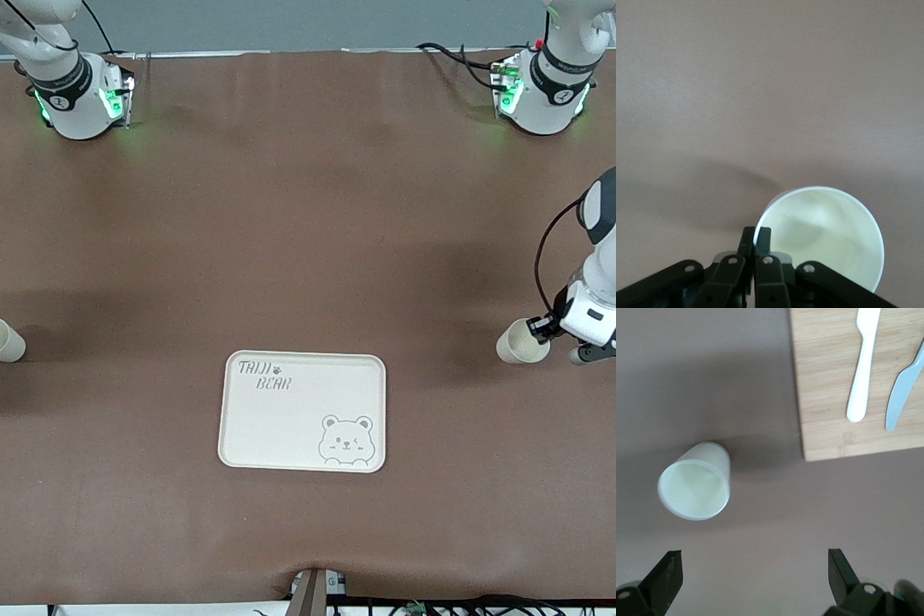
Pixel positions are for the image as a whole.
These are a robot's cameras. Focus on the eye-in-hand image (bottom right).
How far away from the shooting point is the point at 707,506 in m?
0.302

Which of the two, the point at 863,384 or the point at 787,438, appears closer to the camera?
the point at 863,384

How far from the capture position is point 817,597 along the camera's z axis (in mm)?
470

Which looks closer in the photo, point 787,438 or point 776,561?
point 787,438

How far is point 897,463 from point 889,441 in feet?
0.158

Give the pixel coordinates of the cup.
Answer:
[697, 482]

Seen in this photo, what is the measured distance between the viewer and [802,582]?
452 mm

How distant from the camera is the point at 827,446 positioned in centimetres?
32.5

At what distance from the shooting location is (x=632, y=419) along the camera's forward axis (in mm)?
322

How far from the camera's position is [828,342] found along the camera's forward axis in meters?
0.272

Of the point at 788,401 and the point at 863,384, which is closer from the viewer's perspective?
the point at 863,384

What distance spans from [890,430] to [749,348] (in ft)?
0.665

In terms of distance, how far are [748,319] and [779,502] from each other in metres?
0.247

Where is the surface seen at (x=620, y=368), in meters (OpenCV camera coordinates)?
(-0.178, -0.111, 0.295)

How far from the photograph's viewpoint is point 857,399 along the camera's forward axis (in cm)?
29.7

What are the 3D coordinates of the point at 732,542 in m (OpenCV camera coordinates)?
(-0.061, 0.133, 0.410)

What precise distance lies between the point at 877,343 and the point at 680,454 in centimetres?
28.1

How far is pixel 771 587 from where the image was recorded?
1.497 ft
